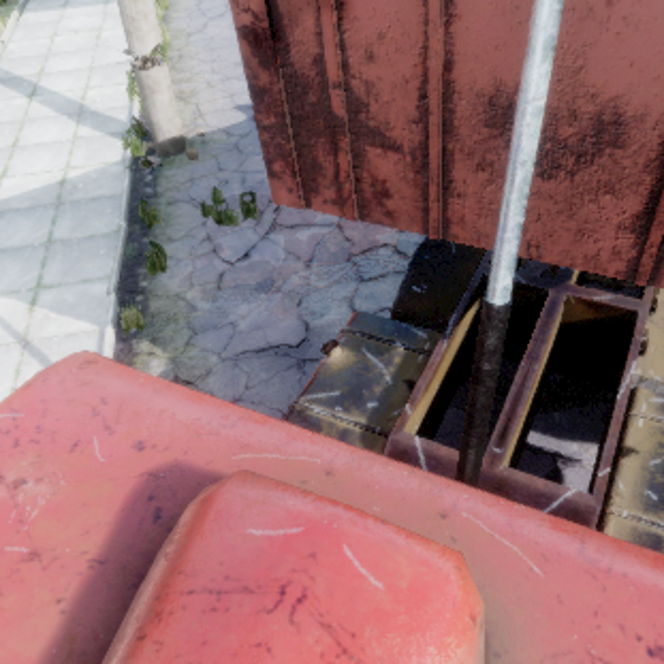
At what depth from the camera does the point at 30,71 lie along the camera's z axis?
45.8 ft

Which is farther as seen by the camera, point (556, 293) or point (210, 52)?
point (210, 52)

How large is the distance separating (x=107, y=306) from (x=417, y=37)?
21.2 ft

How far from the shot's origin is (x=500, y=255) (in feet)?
8.98

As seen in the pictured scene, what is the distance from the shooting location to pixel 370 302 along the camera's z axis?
8.14 meters

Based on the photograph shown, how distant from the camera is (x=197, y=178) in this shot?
10314 millimetres

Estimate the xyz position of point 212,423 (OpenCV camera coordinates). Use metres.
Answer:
(-0.39, 0.30, 2.22)

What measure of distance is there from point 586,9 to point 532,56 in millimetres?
463

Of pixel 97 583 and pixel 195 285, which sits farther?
pixel 195 285

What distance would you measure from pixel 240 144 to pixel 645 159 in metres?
9.11

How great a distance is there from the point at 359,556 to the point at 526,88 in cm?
171

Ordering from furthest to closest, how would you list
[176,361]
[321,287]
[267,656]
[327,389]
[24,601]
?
[321,287]
[176,361]
[327,389]
[24,601]
[267,656]

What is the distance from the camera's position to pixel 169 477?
2041 millimetres

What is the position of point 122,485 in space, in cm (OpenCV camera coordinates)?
(-62, 45, 203)

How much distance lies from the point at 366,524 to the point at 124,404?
1.07m

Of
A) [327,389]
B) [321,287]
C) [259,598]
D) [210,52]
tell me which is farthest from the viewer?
[210,52]

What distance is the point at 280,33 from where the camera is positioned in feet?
10.6

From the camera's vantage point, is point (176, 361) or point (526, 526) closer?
point (526, 526)

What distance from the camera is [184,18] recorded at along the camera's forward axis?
15.5m

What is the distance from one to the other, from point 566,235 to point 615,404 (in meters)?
1.87

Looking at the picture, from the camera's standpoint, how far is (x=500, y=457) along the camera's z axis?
14.6 ft

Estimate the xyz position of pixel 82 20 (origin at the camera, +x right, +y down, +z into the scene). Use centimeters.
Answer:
(-570, -712, 1582)

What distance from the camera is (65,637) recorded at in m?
1.72
